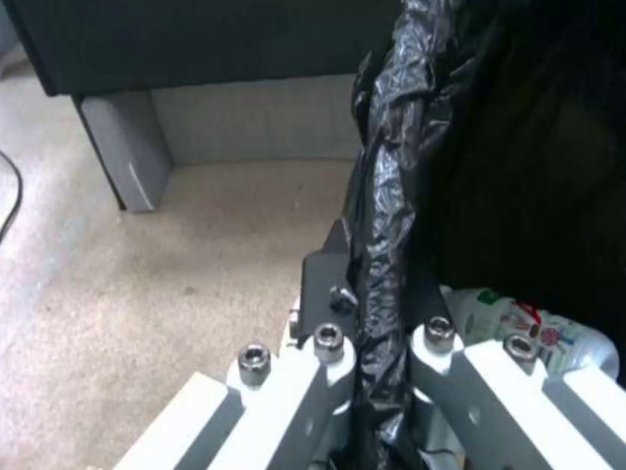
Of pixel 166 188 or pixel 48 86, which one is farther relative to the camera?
pixel 166 188

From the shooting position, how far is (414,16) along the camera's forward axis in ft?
0.38

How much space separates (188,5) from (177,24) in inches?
1.04

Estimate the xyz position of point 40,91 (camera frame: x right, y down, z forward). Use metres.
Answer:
(-0.767, -0.303, 1.020)

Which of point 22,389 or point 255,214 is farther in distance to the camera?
point 255,214

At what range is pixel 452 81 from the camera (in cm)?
12.1

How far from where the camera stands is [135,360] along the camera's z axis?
48.9 centimetres

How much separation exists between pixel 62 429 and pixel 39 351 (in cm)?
12.3

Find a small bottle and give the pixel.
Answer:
(531, 333)

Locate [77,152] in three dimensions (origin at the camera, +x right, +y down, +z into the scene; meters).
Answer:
(-0.531, -0.140, 0.817)

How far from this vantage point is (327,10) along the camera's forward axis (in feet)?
1.50

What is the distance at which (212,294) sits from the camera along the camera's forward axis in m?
0.54

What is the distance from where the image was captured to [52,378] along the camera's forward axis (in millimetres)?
484

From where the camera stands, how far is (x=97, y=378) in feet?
1.57

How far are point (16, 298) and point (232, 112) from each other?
1.381 feet

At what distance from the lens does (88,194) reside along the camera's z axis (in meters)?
0.72

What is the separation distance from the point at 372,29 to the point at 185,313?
0.39 metres

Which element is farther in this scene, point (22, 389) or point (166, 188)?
point (166, 188)
